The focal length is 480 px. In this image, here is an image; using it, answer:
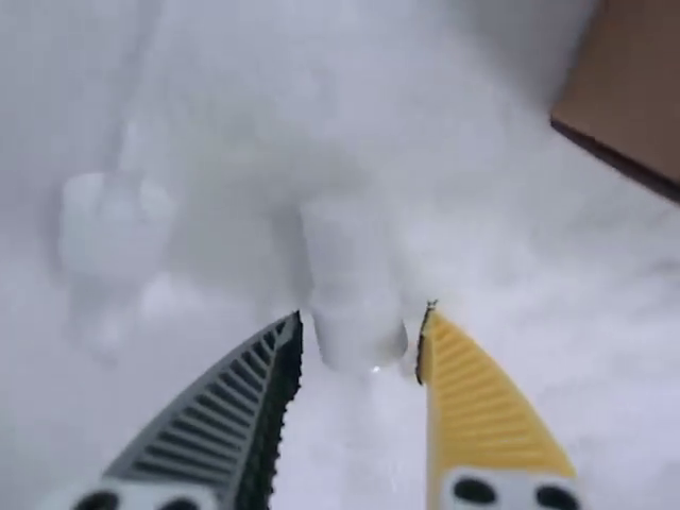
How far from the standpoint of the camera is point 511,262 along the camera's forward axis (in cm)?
13.3

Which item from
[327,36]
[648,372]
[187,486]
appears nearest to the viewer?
[187,486]

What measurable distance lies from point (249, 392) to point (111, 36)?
8.6 cm

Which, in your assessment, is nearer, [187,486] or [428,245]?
[187,486]

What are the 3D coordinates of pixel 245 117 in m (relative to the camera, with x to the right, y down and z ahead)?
(-0.024, -0.034, 0.118)

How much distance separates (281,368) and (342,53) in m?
0.074

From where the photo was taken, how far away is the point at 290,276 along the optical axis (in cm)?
13.5

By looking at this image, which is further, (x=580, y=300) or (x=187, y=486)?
(x=580, y=300)

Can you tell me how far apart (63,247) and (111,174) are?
2.7cm

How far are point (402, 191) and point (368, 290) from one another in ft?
0.090

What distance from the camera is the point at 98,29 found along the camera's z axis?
110mm

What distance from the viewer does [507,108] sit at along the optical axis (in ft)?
0.381

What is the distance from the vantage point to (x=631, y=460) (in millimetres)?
163

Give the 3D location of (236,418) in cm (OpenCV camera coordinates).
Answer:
(-2.0, 3.1, 9.0)

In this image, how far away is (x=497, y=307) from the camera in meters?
0.138

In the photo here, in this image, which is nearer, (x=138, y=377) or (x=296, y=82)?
(x=296, y=82)

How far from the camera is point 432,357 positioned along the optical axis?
10.4cm

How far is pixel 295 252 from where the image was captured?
133mm

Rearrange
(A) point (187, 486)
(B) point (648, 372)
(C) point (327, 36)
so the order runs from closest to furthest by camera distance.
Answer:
(A) point (187, 486)
(C) point (327, 36)
(B) point (648, 372)

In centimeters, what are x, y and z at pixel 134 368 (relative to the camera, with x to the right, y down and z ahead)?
(-6.4, 3.5, 14.9)

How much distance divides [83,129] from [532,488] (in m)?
0.124

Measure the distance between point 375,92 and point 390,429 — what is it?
10.5 centimetres

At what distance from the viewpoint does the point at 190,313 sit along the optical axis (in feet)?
0.463
